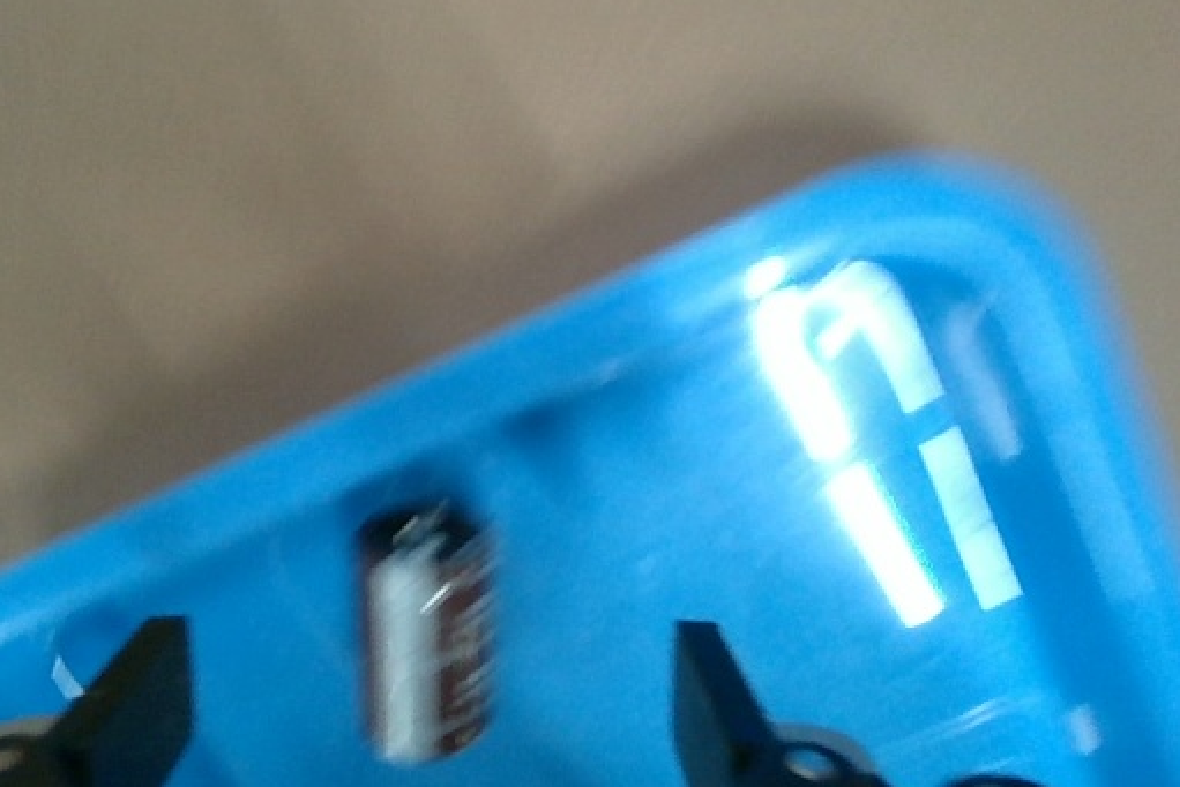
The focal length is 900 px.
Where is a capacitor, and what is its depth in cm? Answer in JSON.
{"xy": [430, 633], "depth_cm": 19.7}
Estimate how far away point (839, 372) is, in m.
0.188
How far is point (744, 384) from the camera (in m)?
0.189
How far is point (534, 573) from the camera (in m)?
0.203
